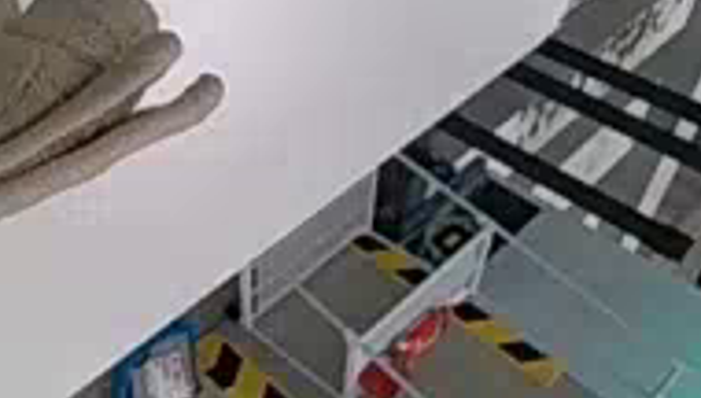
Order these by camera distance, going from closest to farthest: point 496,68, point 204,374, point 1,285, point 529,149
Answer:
point 1,285 < point 496,68 < point 204,374 < point 529,149

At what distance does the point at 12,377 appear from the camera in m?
0.476

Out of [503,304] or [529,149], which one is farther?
[529,149]

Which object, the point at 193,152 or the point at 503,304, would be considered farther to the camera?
the point at 503,304

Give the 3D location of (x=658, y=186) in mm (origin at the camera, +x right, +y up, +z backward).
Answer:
(2199, 95, -6383)

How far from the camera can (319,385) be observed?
7.304 ft

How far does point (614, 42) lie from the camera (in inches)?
150.77

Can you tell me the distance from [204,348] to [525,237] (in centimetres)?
111.9

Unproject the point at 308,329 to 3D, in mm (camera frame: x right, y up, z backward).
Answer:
(-132, -383, -2360)

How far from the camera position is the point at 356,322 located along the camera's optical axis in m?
2.440

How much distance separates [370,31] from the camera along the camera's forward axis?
0.590 m

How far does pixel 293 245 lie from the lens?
2.321 meters

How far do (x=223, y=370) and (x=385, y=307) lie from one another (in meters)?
0.528

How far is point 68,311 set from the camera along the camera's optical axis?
0.484 m

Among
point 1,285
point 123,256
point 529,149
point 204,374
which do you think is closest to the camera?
point 1,285

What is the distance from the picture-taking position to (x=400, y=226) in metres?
2.730

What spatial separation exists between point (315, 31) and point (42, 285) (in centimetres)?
24.3

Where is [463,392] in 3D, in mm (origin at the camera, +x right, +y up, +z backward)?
(297, -536, -2315)

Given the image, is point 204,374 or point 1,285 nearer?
point 1,285

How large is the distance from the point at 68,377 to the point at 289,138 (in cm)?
22.8

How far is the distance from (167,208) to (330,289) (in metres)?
2.022

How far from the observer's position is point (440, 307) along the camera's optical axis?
87.38 inches

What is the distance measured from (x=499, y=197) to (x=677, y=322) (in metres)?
0.653
